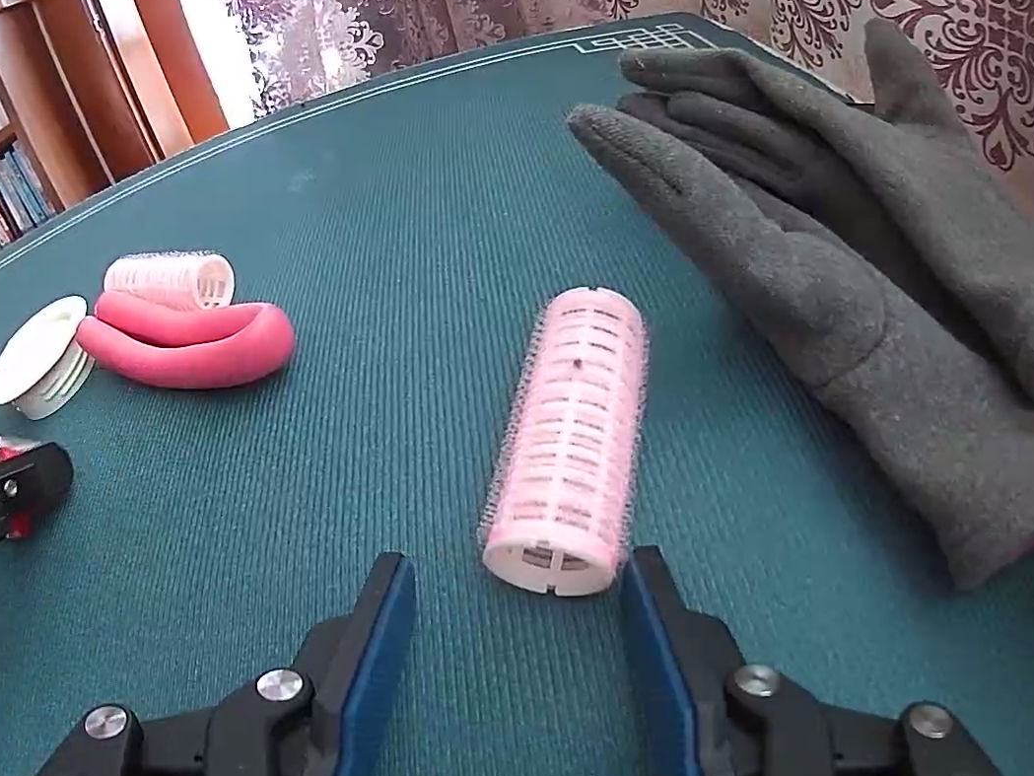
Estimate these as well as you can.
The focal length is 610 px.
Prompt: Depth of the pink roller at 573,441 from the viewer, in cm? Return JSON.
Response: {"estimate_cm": 12.1}

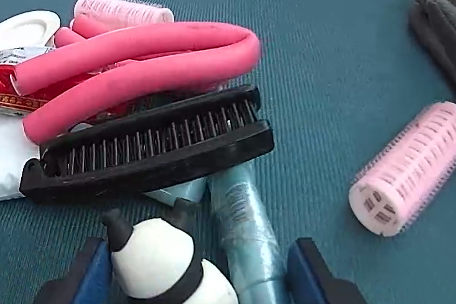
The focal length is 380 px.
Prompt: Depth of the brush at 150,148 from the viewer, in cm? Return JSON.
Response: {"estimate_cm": 14.8}

